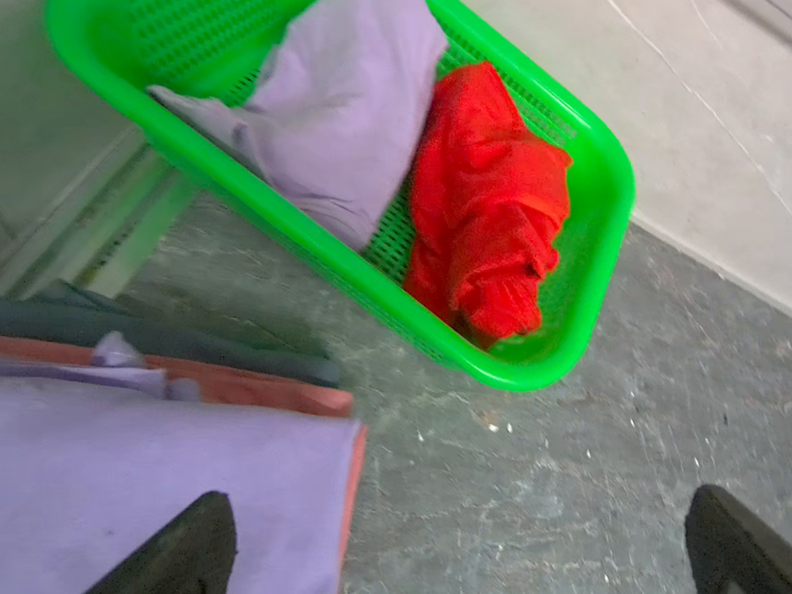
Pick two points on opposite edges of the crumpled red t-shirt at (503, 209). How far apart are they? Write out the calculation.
Actual size ~ 12.4 cm
Edge pixels: (410, 188), (563, 223)
Apparent size = sqrt((563 - 410)**2 + (223 - 188)**2) = 157 px
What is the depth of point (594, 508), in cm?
35.9
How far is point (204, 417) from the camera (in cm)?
21.2
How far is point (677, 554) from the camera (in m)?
0.372
